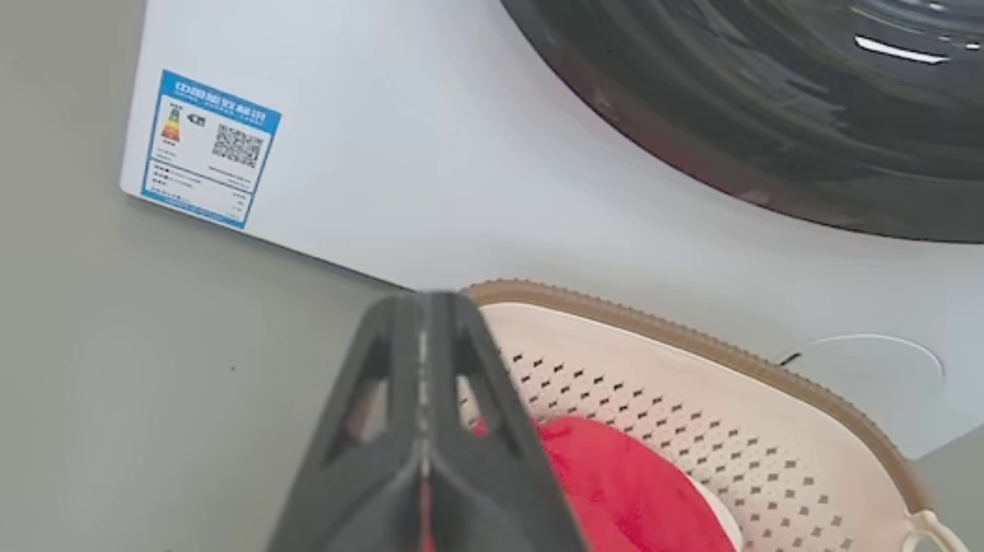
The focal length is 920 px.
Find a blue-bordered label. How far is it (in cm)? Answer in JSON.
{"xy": [210, 140], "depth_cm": 54.5}
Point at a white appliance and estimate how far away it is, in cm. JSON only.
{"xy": [335, 51], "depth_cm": 48.6}
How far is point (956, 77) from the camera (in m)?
0.418
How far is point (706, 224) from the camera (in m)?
0.532
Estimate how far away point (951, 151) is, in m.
0.438
